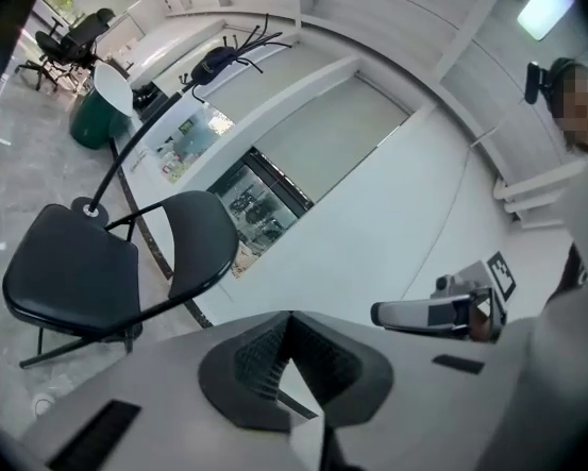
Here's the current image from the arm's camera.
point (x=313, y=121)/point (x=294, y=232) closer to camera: Point (x=294, y=232)
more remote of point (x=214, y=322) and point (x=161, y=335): Point (x=214, y=322)
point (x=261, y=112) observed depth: 100 cm
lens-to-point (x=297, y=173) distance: 117 cm
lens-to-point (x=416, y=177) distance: 95 cm
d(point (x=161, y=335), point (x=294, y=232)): 97 cm
